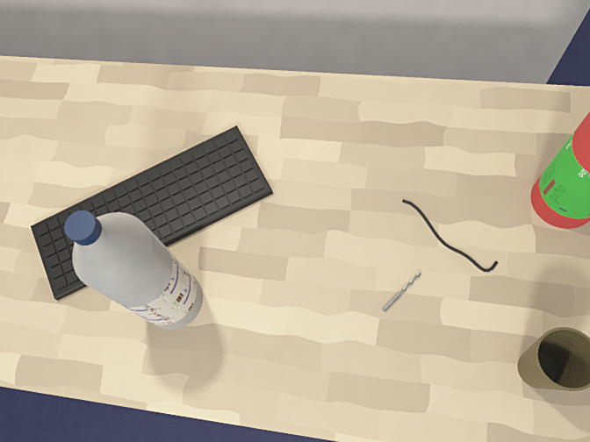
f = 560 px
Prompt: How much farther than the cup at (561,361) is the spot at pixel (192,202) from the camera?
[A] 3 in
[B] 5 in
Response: [B] 5 in

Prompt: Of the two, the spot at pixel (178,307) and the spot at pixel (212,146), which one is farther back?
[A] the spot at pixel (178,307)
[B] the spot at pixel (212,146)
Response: [B] the spot at pixel (212,146)

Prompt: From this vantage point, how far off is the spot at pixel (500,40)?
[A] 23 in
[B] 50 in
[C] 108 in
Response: [B] 50 in

